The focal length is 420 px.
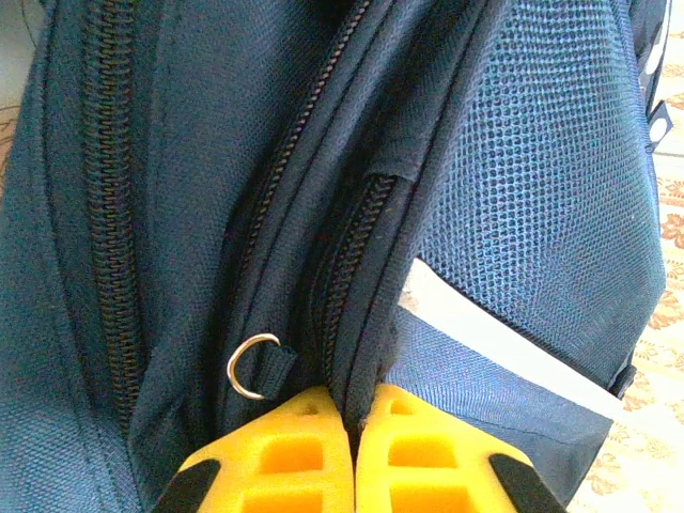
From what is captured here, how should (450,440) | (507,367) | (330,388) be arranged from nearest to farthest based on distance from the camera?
(450,440), (330,388), (507,367)

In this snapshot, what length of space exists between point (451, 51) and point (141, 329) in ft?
0.274

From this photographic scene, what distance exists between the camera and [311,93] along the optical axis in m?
0.080

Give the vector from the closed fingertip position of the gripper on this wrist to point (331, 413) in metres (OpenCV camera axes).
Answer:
(-0.004, -0.005, -0.016)

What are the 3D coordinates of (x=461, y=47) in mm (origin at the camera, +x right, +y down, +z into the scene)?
(21, -38, 75)

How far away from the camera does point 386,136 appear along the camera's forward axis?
80 millimetres

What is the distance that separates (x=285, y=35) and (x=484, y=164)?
4.8 cm

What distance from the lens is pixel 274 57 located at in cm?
8.1

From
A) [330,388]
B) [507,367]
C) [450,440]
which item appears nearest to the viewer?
[450,440]

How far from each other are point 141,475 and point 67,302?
0.045 meters

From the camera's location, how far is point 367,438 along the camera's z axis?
2.68 inches

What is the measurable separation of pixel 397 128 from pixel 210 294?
51 mm

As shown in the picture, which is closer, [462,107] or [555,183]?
[462,107]

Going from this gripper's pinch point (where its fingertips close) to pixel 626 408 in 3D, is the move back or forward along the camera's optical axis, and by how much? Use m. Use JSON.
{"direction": "forward", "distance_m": 0.572}

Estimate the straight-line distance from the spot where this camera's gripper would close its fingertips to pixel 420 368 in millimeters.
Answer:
22

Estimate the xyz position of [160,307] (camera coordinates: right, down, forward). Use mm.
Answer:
(-39, 10, 87)

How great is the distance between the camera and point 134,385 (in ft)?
0.298

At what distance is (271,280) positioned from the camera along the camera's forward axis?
8.6 cm

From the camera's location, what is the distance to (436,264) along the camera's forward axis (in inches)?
3.69

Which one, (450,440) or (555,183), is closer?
(450,440)

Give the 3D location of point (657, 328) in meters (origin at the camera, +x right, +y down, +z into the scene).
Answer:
(0.506, 0.116, 0.667)

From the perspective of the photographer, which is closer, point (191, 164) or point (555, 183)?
point (191, 164)

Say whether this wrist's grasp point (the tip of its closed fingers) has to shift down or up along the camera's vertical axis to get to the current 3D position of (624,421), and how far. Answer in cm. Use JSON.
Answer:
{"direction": "down", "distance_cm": 23.0}

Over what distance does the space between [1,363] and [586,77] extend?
0.141 metres

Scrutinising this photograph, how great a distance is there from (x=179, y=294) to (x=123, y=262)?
0.012m

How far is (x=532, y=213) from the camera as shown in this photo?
10.1 cm

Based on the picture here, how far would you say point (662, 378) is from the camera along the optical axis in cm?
64.8
